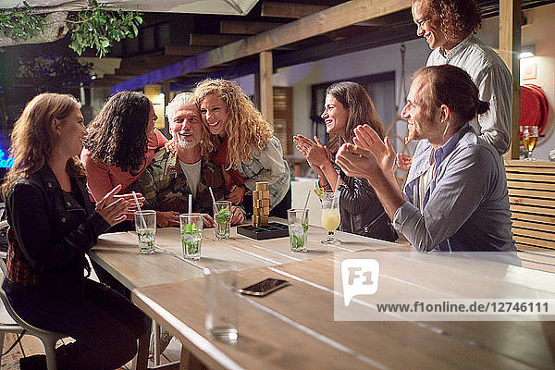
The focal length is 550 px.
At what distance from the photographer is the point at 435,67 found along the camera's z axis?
199 cm

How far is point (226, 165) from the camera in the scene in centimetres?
283

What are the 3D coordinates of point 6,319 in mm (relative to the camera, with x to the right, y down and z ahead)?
(-1040, 516, 2100)

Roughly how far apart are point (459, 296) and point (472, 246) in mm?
655

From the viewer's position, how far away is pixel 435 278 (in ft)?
4.83

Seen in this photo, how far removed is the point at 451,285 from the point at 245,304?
53 centimetres

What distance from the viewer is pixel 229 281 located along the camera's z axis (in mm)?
1143

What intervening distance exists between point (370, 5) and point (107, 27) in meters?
2.10

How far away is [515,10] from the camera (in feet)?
11.3

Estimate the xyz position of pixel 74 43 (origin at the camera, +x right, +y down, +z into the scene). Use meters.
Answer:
(-1.62, -1.13, 4.37)

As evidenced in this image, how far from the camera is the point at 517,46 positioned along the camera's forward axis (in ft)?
11.3

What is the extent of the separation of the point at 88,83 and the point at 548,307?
16.8ft

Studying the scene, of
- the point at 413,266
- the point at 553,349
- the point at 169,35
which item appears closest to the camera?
the point at 553,349

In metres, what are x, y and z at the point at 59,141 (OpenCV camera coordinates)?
(-0.82, -0.17, 2.06)

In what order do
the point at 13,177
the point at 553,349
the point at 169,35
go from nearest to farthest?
the point at 553,349 < the point at 13,177 < the point at 169,35

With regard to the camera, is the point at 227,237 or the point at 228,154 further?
the point at 228,154

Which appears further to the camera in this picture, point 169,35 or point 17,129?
point 169,35

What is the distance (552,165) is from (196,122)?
2123 mm

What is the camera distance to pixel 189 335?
1147mm

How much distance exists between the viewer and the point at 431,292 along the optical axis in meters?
1.36

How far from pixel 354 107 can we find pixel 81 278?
1.71m

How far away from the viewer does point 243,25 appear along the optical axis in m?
5.95
